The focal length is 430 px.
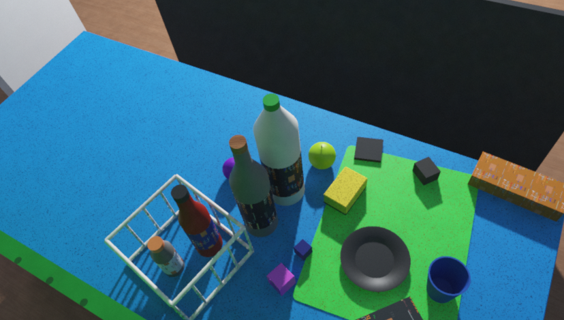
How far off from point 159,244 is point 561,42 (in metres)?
1.057

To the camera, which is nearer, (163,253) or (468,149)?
(163,253)

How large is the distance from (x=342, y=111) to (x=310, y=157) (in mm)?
715

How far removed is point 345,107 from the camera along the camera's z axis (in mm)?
1647

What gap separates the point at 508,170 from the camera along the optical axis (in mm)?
938

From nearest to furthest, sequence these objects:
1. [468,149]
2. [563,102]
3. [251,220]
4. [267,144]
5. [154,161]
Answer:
[267,144] < [251,220] < [154,161] < [563,102] < [468,149]

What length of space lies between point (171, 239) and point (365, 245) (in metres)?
0.433

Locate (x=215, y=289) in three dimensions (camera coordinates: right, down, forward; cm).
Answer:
(-13.7, 26.7, 87.9)

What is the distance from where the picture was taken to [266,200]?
0.841 m

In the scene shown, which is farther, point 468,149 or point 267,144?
point 468,149

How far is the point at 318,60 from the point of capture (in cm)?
151.9

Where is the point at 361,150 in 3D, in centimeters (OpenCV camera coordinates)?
(19.4, -2.3, 104.1)

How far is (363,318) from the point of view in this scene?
2.609 feet

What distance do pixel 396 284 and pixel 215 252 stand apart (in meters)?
0.382

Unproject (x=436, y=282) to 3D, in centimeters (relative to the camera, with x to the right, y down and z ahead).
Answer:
(30.8, 24.2, 84.8)

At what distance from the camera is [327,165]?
99.9cm

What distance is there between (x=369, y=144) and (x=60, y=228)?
0.770 metres

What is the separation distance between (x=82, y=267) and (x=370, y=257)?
63.4 cm

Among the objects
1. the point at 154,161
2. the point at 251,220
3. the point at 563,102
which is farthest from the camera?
the point at 563,102

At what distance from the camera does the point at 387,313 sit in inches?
31.37

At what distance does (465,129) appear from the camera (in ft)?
4.693

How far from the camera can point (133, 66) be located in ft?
4.322
